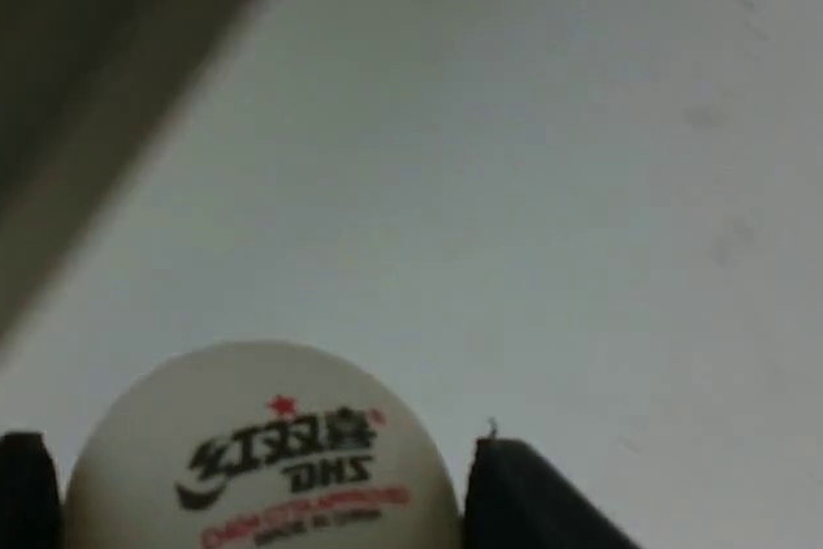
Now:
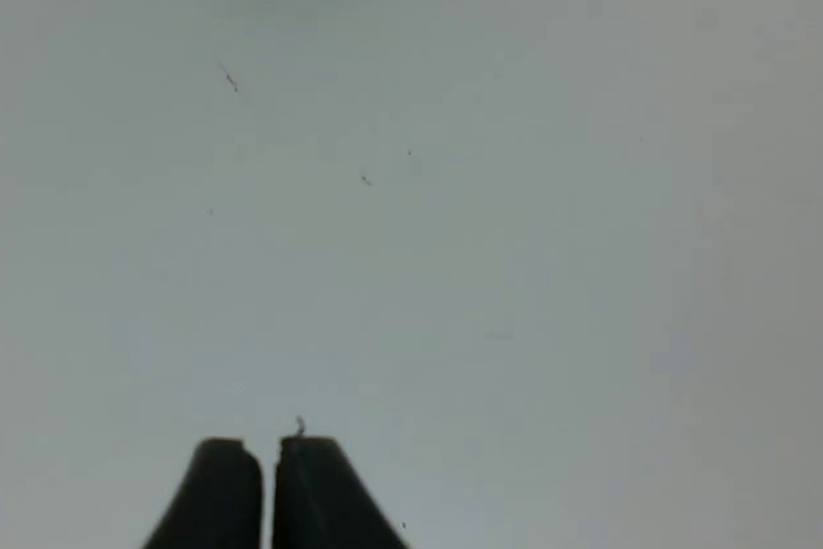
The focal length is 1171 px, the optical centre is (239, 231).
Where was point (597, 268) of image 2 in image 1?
out of view
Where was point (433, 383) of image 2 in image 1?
out of view
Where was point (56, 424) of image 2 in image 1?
out of view
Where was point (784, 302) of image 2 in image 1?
out of view
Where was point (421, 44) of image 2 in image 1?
out of view
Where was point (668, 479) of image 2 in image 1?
out of view
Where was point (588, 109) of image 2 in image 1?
out of view
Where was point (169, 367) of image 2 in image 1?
out of view
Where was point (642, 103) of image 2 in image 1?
out of view
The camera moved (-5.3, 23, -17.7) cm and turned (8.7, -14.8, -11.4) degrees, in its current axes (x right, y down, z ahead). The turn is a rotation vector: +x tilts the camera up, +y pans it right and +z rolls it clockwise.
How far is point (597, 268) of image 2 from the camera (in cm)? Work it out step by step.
In image 1: out of view, so can't triangulate
Estimated depth ≈ 39.5 cm
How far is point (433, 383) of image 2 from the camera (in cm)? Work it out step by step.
In image 1: out of view, so can't triangulate
Estimated depth ≈ 40.1 cm
